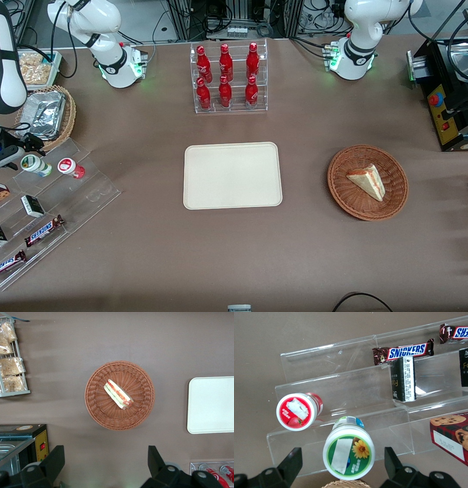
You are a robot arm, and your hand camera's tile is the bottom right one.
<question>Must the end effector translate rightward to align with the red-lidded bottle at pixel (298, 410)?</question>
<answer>No.</answer>
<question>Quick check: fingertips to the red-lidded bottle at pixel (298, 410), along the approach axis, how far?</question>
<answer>Roughly 1.9 inches.</answer>
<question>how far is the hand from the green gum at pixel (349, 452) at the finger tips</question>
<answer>0.6 inches, roughly.</answer>
